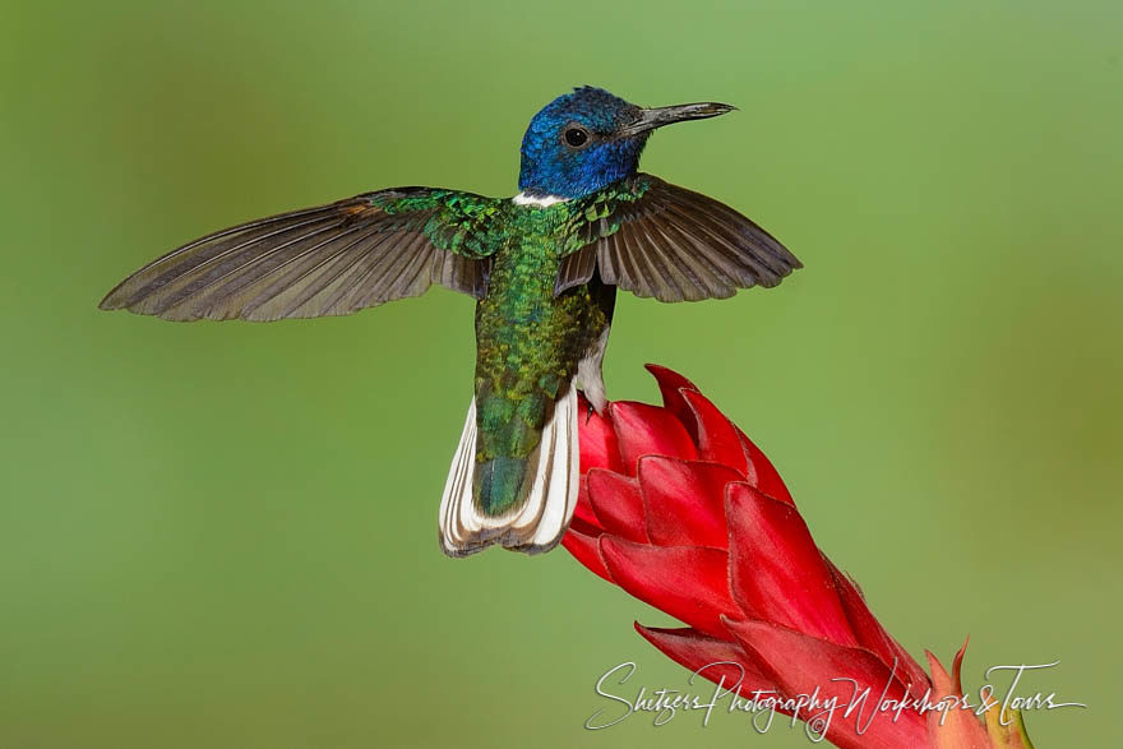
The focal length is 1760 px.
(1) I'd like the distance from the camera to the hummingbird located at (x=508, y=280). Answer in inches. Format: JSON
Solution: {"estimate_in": 14.9}
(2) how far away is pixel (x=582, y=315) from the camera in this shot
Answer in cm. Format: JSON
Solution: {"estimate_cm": 38.2}
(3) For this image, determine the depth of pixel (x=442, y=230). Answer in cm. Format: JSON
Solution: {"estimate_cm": 37.0}
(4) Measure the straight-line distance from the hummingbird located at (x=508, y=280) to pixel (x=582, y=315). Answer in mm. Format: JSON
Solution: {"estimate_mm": 18}
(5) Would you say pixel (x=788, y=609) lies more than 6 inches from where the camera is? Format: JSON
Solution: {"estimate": true}
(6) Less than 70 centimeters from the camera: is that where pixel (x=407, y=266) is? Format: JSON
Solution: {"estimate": true}
